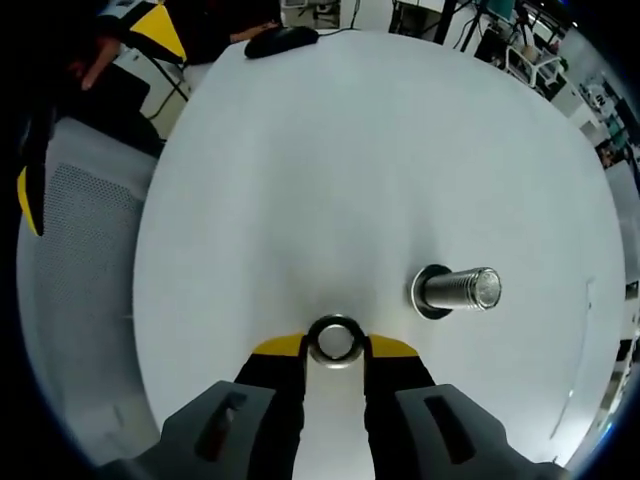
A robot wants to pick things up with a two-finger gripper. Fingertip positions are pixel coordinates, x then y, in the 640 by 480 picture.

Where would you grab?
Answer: [[452, 329], [454, 254]]

